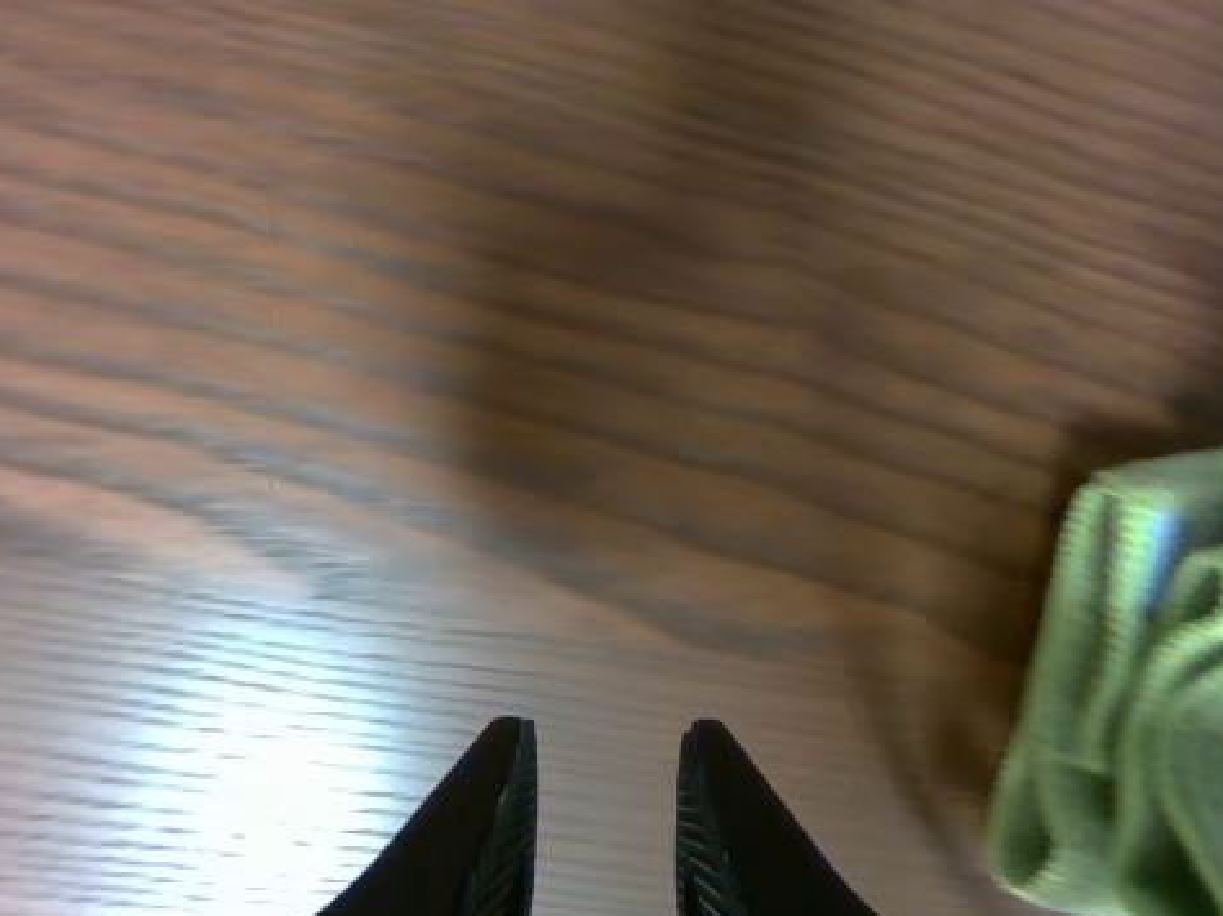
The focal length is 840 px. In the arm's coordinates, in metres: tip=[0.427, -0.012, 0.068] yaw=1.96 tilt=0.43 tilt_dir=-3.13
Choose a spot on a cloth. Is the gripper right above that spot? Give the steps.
Cloth: pixel (1206, 798)
Spot straight below the gripper: (531, 605)
Error right in the picture ≈ 0.133 m
Error up in the picture ≈ -0.036 m
Picture right, in the arm's axes = (cos(yaw), sin(yaw)) = (cos(1.96), sin(1.96)) = (-0.379, 0.925)
Picture up, in the arm's axes = (-sin(yaw), cos(yaw)) = (-0.925, -0.379)
Move = error right × picture right + error up × picture up = 0.133 × (-0.379, 0.925) + (-0.036) × (-0.925, -0.379) = (-0.017, 0.137) m
Target = tip + move = (0.427, -0.012) + (-0.017, 0.137) = (0.410, 0.125) m
Length of the move = √((-0.017)² + 0.137²) = 0.138 m
Lined up (within 0.02 m)? 0.138 ≥ 0.02, so no
